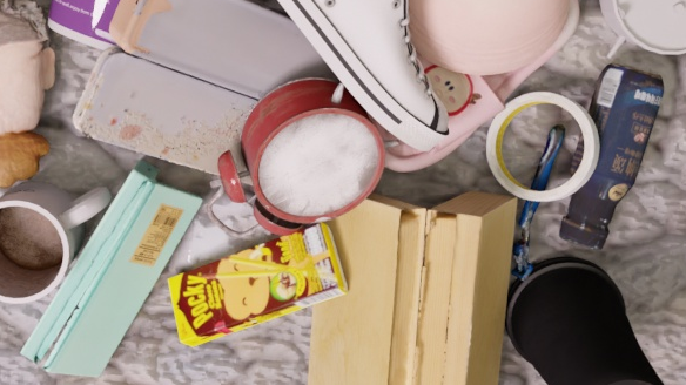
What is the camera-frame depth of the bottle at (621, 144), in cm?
93.4
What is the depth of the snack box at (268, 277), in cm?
91.7
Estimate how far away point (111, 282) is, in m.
0.874
